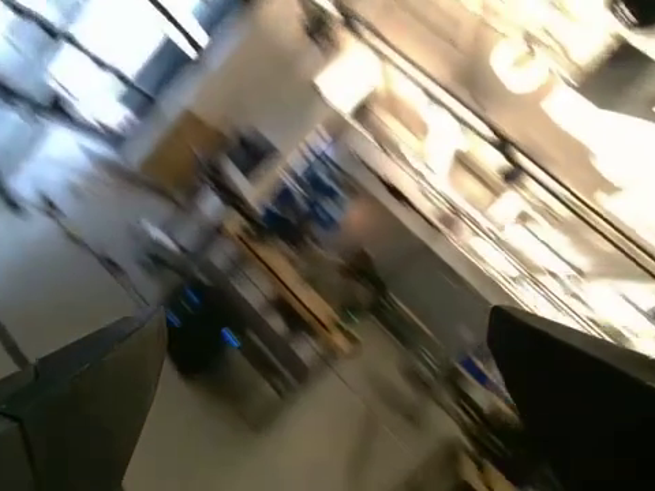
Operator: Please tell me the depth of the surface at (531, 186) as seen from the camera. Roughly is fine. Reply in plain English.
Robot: The surface at (531, 186) is at a depth of 15 feet.
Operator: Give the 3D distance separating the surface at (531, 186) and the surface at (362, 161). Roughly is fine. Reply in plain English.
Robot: From the surface at (531, 186) to the surface at (362, 161) it is 6 feet.
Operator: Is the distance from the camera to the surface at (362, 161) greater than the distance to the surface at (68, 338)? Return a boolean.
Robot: true
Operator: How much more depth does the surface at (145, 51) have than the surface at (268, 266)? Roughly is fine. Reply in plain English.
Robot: The surface at (145, 51) sits deeper in the scene than the surface at (268, 266), by 6 feet.
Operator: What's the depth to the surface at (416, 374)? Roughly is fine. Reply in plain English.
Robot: The distance between the lens and the surface at (416, 374) is 15 feet.
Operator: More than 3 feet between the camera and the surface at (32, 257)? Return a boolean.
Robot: true
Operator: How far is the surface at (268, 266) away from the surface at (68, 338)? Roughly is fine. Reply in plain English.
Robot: Measured point to point, the surface at (268, 266) and the surface at (68, 338) are 4 feet apart.
